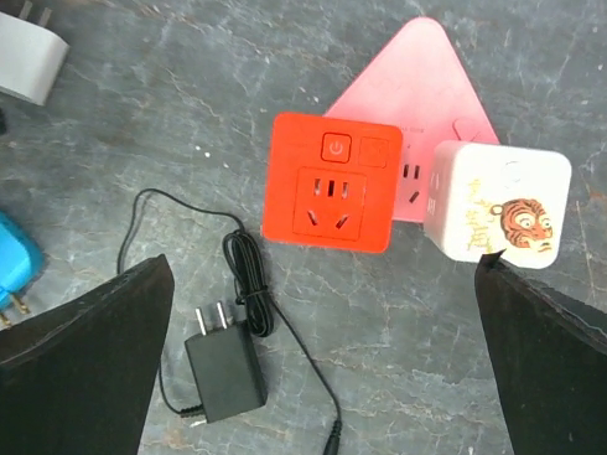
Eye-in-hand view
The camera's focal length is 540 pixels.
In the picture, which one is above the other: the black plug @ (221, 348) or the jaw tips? In the picture, the jaw tips are above the black plug @ (221, 348).
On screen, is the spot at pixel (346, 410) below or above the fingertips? The spot at pixel (346, 410) appears below the fingertips in the photo.
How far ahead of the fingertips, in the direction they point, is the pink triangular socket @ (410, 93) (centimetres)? Roughly 16.0 cm.
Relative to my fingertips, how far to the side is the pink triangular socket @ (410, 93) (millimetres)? Roughly 47 mm right.
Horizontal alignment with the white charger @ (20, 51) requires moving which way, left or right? Left, that's it.
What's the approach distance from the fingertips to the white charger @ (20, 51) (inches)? About 7.4 in, forward only.
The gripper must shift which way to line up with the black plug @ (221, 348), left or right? Should be left.
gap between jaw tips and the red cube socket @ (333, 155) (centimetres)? Distance is 9.9 cm.
